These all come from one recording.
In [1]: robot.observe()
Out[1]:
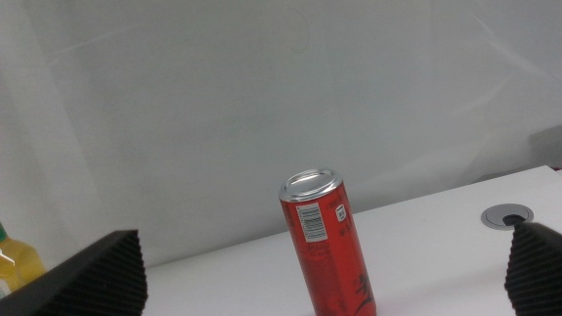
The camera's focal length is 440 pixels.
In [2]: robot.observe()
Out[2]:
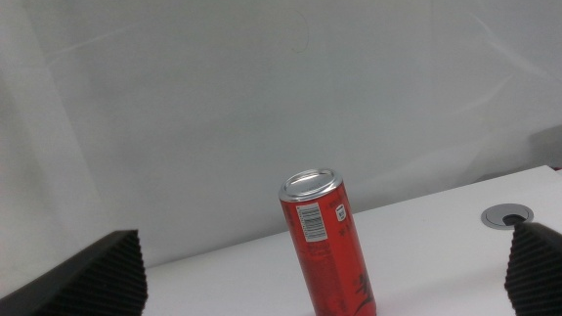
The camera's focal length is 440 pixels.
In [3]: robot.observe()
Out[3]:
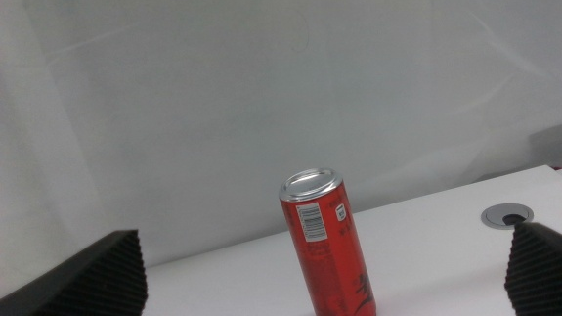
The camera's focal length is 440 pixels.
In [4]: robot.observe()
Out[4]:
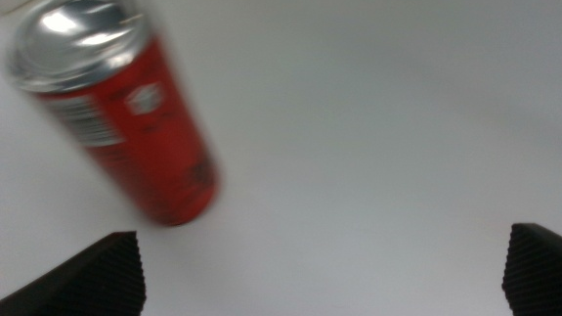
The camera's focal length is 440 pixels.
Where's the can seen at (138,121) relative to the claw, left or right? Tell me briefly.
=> Left!
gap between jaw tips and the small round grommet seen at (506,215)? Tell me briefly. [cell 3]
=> 44 cm, roughly.
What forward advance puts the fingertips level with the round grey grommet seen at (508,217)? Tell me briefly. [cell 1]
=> 34 cm.
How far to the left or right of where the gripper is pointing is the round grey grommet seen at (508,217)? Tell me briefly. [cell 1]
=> It's 21 cm right.
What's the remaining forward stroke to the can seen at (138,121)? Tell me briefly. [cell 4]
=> About 10 cm.
